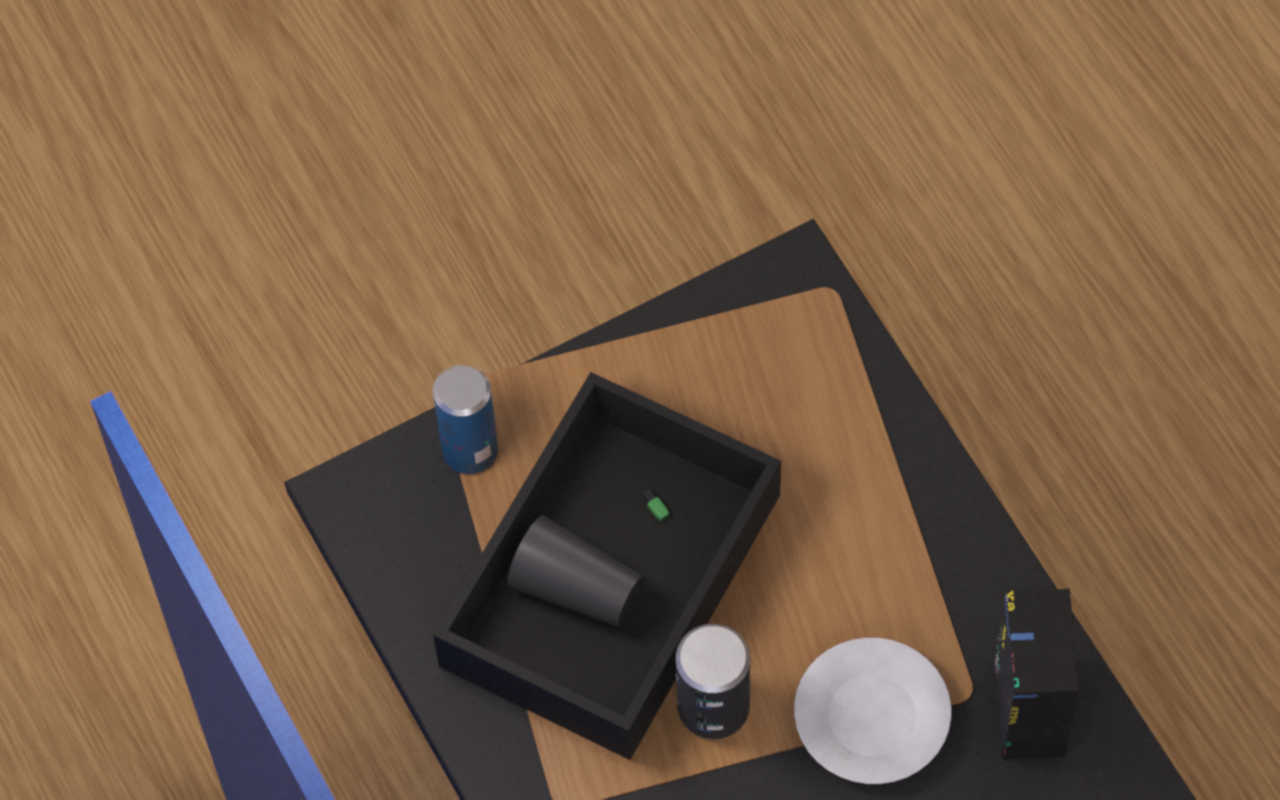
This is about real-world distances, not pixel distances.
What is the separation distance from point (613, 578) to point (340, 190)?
1.175m

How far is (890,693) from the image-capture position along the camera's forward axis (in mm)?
3479

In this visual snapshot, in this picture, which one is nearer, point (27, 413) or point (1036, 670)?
point (1036, 670)

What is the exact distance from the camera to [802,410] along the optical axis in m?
3.614

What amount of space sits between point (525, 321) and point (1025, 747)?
46.62 inches

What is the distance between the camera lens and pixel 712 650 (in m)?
3.374

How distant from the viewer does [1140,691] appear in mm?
4211

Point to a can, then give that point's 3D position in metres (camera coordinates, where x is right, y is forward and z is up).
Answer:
[466, 419], at (-0.159, 3.481, -0.018)

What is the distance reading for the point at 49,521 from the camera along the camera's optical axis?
433.2 centimetres

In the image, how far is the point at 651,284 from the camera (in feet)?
14.602

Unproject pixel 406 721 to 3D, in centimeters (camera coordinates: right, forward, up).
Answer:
(-25.9, 421.4, -35.6)

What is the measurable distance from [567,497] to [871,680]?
33.7cm

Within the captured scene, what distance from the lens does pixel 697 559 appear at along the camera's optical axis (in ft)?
11.628

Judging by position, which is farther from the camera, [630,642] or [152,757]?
[152,757]

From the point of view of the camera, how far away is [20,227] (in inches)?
177.29

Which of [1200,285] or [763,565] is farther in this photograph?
[1200,285]

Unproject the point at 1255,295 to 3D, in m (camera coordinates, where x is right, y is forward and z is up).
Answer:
(0.716, 4.427, 0.122)

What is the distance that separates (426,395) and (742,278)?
799 mm
